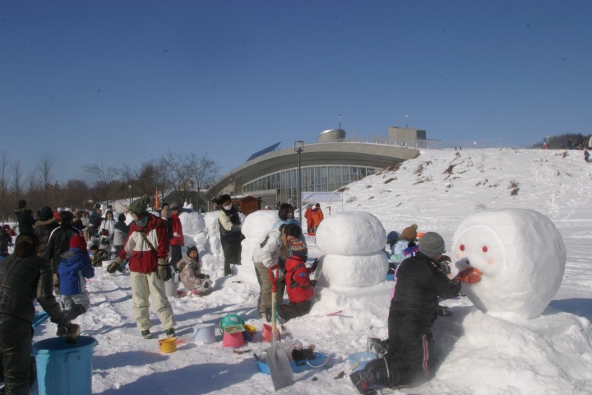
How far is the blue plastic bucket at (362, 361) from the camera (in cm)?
426.2
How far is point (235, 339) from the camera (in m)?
5.008
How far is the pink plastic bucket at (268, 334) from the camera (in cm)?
522.3
